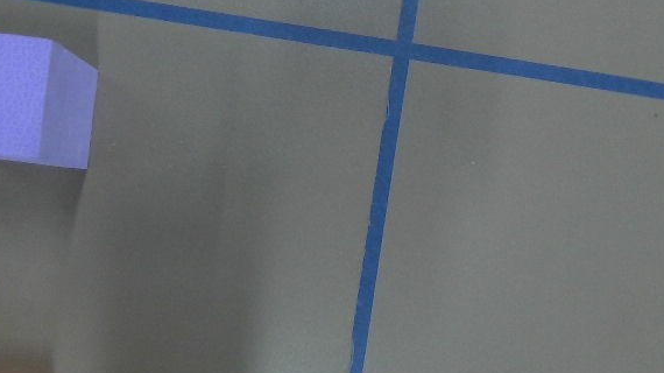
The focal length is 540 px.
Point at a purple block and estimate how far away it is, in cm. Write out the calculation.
Location: (21, 94)
Endpoints: (10, 159), (24, 36)
Size in pixels = sqrt((24 - 10)^2 + (159 - 36)^2) = 124 px
True size: about 6.2 cm
Distance = focal length * true size / size in pixels = 540 * 6.2 / 124 = 27.0 cm
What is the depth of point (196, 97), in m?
0.331
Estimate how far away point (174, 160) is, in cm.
33.0
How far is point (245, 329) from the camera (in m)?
0.331
